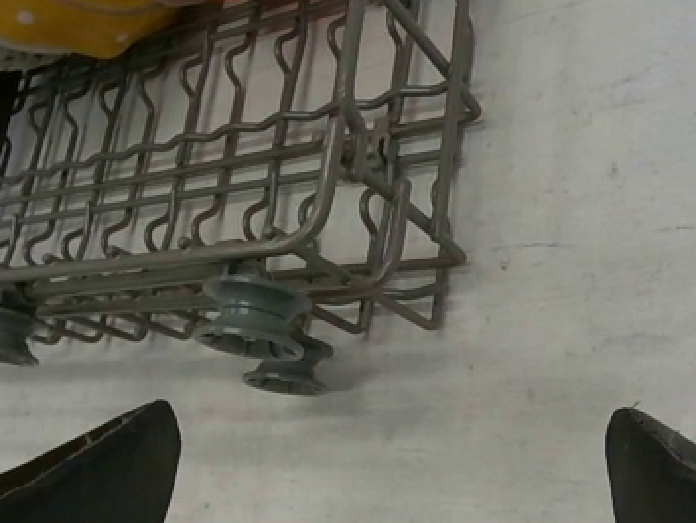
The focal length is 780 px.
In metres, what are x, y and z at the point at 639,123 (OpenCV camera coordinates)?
(0.099, -0.047, 0.258)

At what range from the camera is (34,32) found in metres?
0.347

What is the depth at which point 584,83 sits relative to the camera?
27.6cm

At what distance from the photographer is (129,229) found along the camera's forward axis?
388mm

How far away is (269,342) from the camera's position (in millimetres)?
215

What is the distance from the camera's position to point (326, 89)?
34.6 cm

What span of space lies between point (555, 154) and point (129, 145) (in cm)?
23.2

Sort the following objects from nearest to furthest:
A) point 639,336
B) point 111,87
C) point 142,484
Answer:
1. point 142,484
2. point 639,336
3. point 111,87

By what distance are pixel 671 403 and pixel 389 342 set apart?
104 mm

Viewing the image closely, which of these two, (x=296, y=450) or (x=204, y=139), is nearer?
(x=296, y=450)

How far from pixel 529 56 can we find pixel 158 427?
8.36 inches

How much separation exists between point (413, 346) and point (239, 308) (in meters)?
0.091

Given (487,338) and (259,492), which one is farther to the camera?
(259,492)

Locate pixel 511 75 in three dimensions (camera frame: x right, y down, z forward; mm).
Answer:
(62, -69, 295)

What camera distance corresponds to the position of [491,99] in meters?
0.296

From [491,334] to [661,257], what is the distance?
6.1 centimetres

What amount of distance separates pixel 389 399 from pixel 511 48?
0.463 feet

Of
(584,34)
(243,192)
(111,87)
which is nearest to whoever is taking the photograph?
(584,34)

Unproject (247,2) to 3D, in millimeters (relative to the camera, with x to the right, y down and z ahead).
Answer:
(-47, -124, 392)

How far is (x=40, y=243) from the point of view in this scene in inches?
16.69

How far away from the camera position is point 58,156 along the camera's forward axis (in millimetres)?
444

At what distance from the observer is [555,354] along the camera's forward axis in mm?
246

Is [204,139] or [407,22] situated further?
[204,139]
